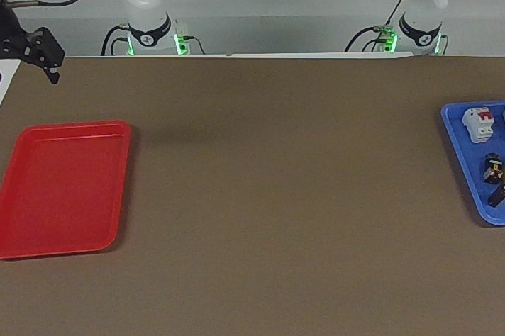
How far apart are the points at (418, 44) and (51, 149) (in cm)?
105.1
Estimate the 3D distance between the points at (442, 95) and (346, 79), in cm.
25.9
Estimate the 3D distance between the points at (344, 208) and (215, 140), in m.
0.355
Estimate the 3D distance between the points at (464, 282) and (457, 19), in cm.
141.5
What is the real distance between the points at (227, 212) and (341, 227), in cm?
25.2
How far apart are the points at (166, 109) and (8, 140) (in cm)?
37.8
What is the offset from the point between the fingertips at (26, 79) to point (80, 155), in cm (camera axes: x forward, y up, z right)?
32.4, -13.5, -6.6
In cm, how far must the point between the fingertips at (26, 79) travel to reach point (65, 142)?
37.2
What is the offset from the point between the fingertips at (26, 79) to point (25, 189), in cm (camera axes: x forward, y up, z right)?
26.5, -20.9, -16.3
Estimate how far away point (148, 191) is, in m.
0.987
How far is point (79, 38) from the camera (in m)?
1.938
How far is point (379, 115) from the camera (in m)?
1.131
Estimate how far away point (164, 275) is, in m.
0.877
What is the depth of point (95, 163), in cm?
102.4
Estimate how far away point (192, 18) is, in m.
1.892
